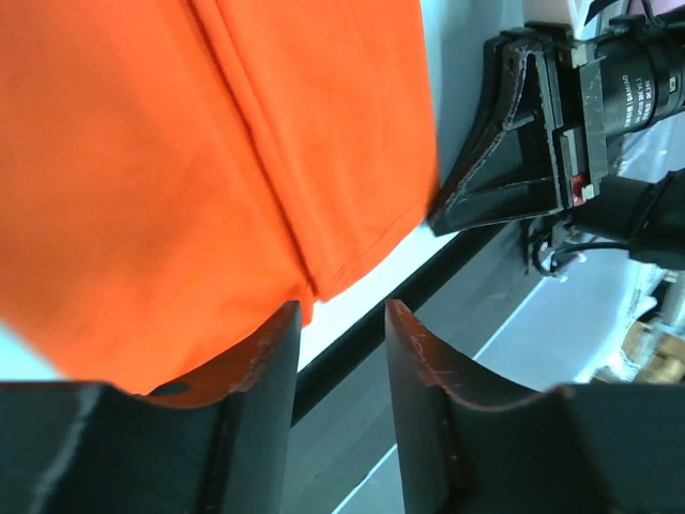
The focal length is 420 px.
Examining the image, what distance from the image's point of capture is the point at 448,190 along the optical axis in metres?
0.273

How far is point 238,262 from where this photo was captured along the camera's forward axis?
7.90 inches

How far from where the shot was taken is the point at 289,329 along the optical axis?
120 mm

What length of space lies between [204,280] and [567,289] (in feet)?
1.635

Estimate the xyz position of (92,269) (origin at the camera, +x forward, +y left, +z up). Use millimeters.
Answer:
(162, 98, -7)

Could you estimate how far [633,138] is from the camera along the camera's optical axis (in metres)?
0.512

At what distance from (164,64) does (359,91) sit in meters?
0.095

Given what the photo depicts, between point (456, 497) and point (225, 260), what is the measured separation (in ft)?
0.504

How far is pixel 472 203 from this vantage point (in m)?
0.276

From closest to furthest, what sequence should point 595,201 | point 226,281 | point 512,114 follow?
point 226,281 < point 512,114 < point 595,201

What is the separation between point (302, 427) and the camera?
28.2cm

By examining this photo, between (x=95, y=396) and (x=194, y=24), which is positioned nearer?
(x=95, y=396)

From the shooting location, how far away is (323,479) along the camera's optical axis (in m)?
0.318

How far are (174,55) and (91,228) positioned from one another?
0.235ft

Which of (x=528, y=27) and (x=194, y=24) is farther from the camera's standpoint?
(x=528, y=27)

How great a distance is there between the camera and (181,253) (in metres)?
0.182

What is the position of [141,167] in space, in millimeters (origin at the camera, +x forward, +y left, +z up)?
(161, 78, 32)
